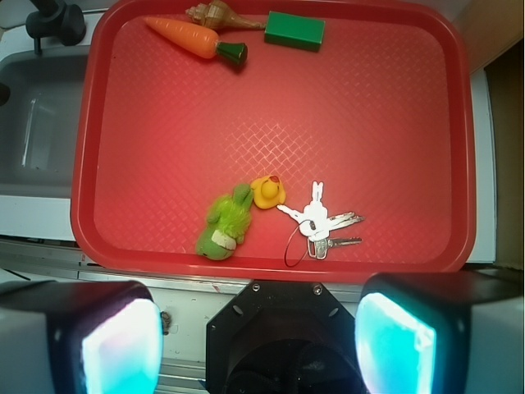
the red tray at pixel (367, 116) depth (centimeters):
28.0
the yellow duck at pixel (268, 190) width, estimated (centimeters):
3.0
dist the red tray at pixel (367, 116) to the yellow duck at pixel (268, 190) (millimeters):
135
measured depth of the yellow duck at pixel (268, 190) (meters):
0.253
